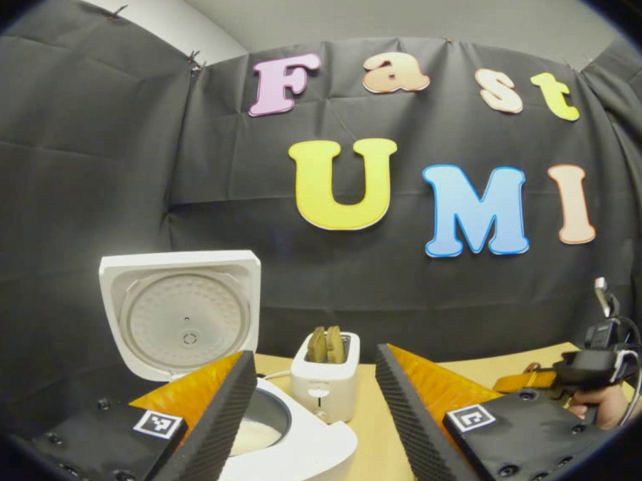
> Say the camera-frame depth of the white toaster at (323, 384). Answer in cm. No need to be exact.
46
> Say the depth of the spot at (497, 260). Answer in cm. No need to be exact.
72
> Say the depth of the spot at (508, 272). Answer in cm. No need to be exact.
71
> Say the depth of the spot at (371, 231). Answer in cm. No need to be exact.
84
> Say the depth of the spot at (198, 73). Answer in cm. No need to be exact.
102
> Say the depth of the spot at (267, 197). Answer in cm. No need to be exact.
91
